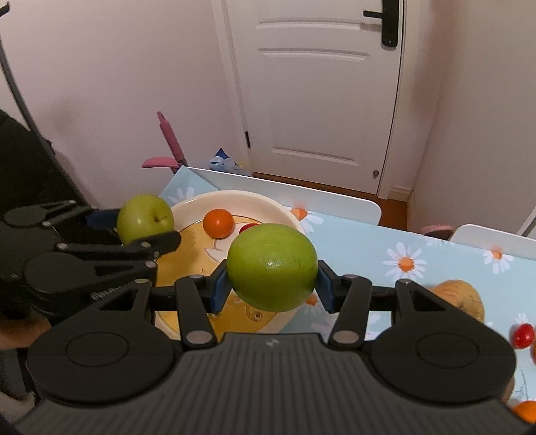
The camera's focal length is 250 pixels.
Compared with 60 millimeters, is the medium orange at (218,222) narrower?
A: No B: Yes
-> B
Imagine the robot picked up the green apple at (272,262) and placed it at the medium orange at (218,222). Would it have moved the object closer to the camera or farther from the camera?
A: closer B: farther
-> B
Is the green apple too wide for a 100 millimeters grip?
A: No B: Yes
-> A
